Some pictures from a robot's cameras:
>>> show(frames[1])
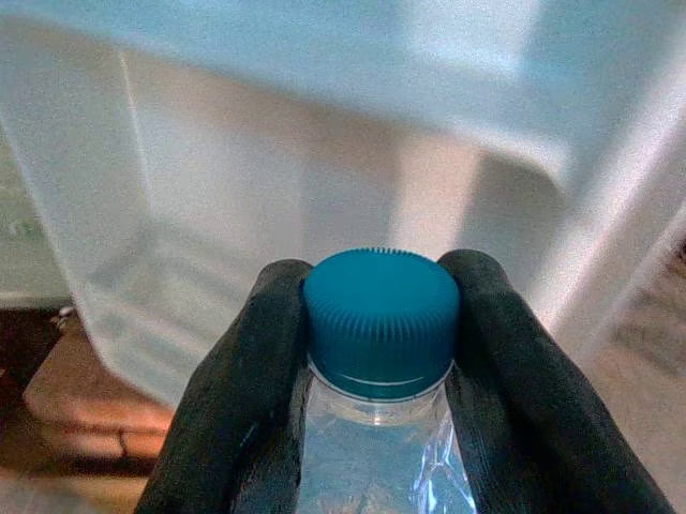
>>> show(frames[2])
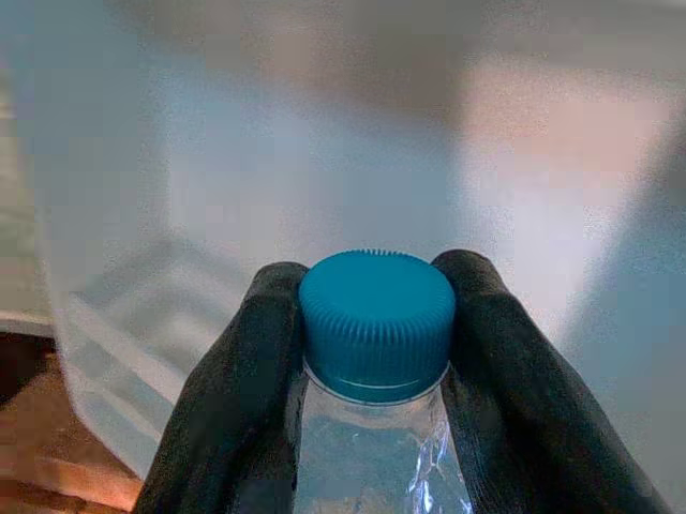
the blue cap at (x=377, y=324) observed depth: 2.8 inches.
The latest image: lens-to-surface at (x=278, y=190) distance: 9.6 inches.
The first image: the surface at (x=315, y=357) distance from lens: 3.0 inches.
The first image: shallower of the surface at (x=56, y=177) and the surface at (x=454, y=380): The surface at (x=454, y=380).
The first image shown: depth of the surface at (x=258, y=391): 2.4 inches.
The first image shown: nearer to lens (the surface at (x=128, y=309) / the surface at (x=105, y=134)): The surface at (x=105, y=134).
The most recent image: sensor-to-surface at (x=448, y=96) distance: 6.8 inches.
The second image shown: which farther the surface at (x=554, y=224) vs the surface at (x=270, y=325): The surface at (x=554, y=224).
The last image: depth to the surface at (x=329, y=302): 3.0 inches.
